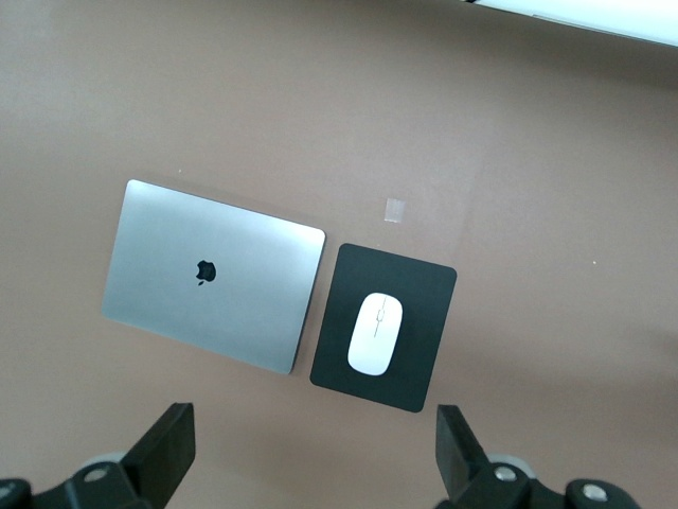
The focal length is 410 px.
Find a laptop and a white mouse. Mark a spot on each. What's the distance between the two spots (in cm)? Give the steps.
Laptop: at (215, 276), depth: about 58.6 cm
White mouse: at (379, 315), depth: about 56.0 cm
Gap across the image: about 23.8 cm
Depth gap = 58.6 - 56.0 = 2.6 cm
Straight-line distance = sqrt(gap across the image^2 + depth gap^2) = sqrt(23.8^2 + 2.6^2) = 23.9 cm
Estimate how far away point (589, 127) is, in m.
0.52
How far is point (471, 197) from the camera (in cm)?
54.0
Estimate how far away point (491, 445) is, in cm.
55.6
